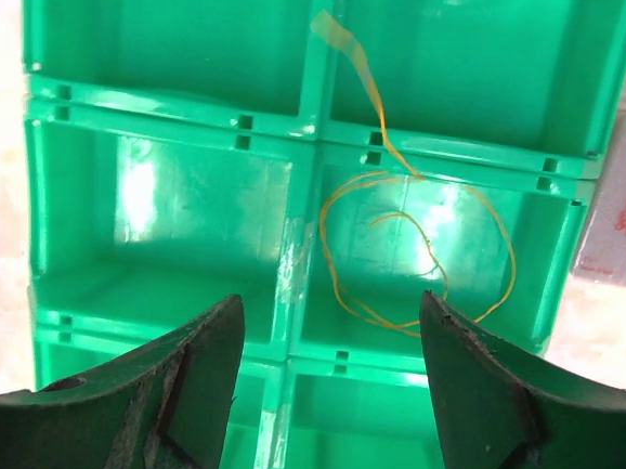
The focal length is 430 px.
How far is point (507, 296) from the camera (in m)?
0.308
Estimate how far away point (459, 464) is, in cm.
10.2
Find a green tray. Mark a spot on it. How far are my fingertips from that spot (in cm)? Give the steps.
Where the fingertips would meet: at (332, 301), depth ~ 14.9 cm
Green tray: at (512, 66), depth ~ 27.4 cm
Forward = object depth - fingertip depth = 27.4 - 14.9 = 12.5 cm
Right of the fingertips ~ 11.4 cm
Down from the fingertips ~ -13.6 cm
Straight-line distance = sqrt(forward**2 + right**2 + down**2) = sqrt(12.5**2 + 11.4**2 + (-13.6)**2) = 21.7 cm
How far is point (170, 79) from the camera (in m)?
0.273
